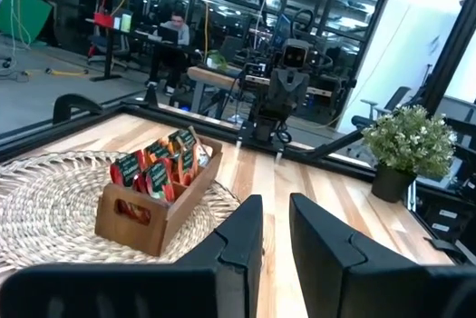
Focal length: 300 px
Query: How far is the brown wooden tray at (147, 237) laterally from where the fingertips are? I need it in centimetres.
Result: left by 12.3
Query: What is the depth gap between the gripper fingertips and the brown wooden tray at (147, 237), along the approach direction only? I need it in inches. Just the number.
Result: 6.8
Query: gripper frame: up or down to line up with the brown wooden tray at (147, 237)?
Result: down
